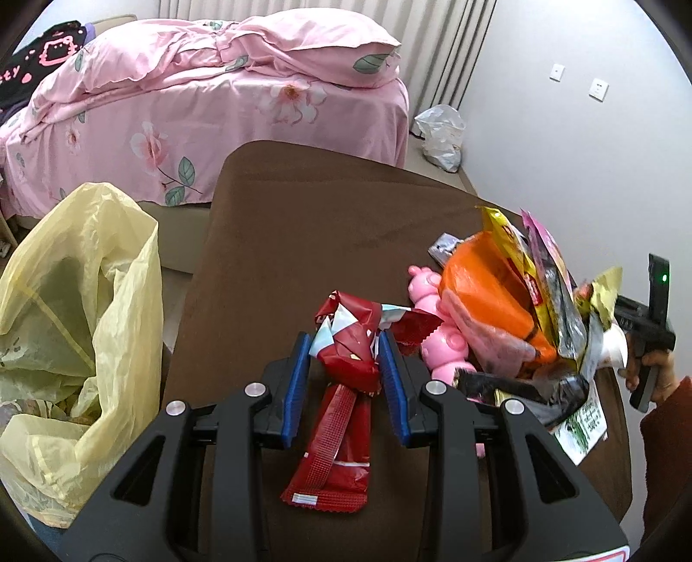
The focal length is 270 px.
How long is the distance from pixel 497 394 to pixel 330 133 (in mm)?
403

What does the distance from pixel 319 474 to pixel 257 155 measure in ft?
1.02

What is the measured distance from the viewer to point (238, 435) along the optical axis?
0.06m

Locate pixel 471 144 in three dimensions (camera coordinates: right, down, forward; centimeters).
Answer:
(87.2, -89.6, 149.1)

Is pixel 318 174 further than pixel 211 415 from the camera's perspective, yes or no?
Yes

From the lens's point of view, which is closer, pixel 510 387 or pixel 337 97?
pixel 510 387

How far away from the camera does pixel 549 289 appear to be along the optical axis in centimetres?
13.5

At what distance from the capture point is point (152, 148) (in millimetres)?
381

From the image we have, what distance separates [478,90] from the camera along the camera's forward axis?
4.508ft

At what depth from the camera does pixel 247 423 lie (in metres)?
0.06

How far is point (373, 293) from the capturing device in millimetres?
192

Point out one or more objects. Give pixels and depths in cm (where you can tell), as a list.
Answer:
- pink pig toy [441,342]: 15.3 cm
- crumpled red snack wrapper [346,415]: 9.9 cm
- brown table cloth [303,225]: 21.9 cm
- open yellow trash bag [87,303]
- white plastic bag [441,134]: 147.4 cm

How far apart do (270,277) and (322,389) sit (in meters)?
0.08

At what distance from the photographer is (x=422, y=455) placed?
12.4 centimetres

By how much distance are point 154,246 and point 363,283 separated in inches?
5.88

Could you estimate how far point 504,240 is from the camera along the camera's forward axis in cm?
16.9

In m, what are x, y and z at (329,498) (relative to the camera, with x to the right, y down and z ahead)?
(-0.005, 0.084, 0.074)

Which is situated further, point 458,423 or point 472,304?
point 472,304
